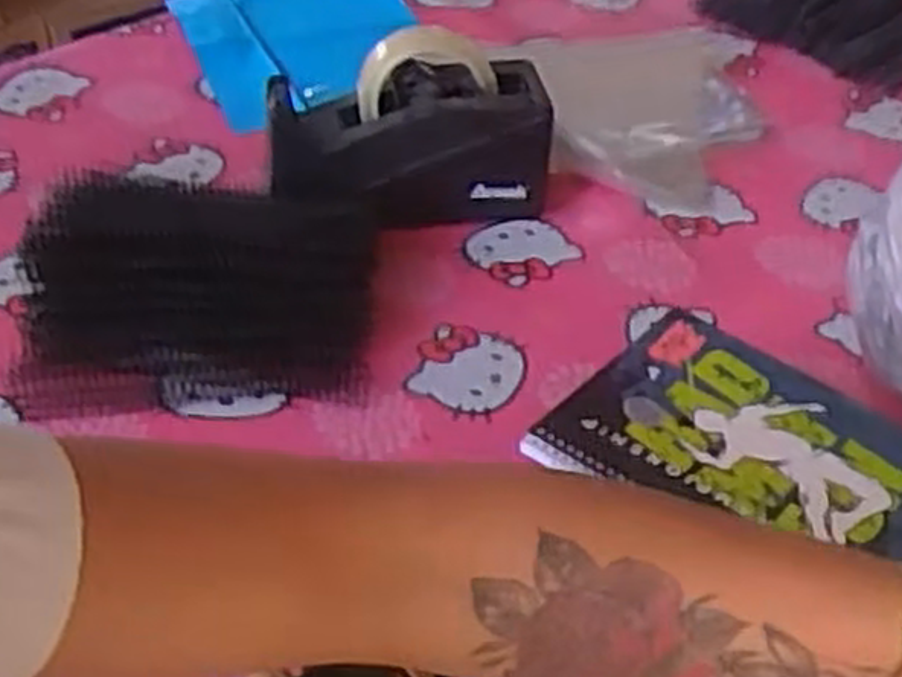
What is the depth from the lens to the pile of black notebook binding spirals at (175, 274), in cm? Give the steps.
Edges: (20, 270), (376, 270)
Actual span across the view ≈ 23.0 cm
Apparent span = 376 - 20 = 356 px
Focal length ≈ 1200 px
Distance from the camera = focal length · actual span / apparent span = 1200 · 23.0 / 356 = 77.5 cm
